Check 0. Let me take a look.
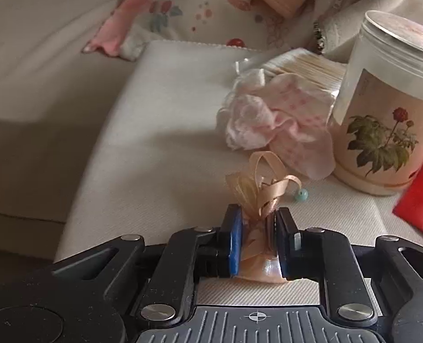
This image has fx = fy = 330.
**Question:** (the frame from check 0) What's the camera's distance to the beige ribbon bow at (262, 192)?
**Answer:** about 145 mm

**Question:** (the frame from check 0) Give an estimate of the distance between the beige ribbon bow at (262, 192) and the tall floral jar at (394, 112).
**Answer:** about 88 mm

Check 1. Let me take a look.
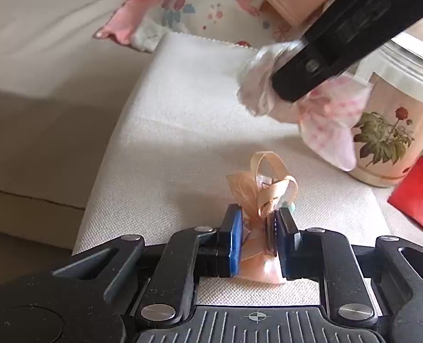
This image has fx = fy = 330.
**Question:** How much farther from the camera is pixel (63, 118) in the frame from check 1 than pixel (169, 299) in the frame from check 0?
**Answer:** 315 mm

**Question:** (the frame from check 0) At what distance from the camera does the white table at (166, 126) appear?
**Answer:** about 230 mm

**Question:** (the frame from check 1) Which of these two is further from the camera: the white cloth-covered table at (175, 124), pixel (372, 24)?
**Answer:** the white cloth-covered table at (175, 124)

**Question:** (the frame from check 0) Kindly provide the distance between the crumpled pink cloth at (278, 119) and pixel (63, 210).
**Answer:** about 391 mm

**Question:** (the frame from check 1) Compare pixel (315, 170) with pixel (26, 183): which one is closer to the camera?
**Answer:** pixel (315, 170)

